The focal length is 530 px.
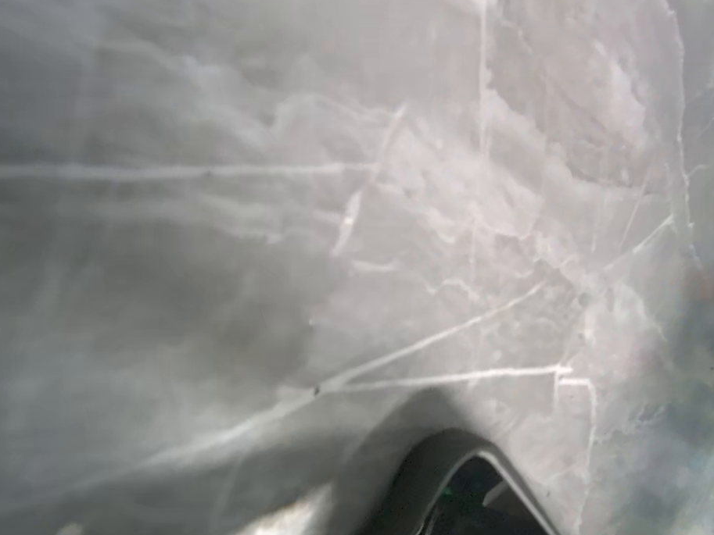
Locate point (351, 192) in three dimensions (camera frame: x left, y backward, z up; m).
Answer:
(0.001, -0.092, 0.012)

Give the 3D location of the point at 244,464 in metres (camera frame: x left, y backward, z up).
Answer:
(0.018, -0.085, -0.031)

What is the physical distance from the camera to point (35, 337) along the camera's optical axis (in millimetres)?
66

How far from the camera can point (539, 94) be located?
0.402 feet

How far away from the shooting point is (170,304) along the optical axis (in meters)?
0.075

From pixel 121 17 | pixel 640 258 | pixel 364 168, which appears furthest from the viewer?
pixel 640 258

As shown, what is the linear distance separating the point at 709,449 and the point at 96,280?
301 mm

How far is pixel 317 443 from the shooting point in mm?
94

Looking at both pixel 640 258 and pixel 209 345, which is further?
pixel 640 258

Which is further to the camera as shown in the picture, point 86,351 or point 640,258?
point 640,258

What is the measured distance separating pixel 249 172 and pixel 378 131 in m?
0.026

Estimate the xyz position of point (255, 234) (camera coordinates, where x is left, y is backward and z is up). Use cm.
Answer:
(1.5, -8.2, 0.4)

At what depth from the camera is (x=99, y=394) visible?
71 mm

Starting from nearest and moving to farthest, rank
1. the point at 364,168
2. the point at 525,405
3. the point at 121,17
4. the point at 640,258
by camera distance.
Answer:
the point at 121,17 → the point at 364,168 → the point at 525,405 → the point at 640,258

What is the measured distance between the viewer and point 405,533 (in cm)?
9.8

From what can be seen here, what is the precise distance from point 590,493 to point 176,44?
0.575 feet

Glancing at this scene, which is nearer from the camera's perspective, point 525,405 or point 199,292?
point 199,292

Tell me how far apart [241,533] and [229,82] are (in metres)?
0.066

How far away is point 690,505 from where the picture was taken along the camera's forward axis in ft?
0.818

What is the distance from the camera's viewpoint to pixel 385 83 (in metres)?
0.094

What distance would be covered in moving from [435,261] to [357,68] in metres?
0.038

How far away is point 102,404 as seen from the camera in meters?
0.071
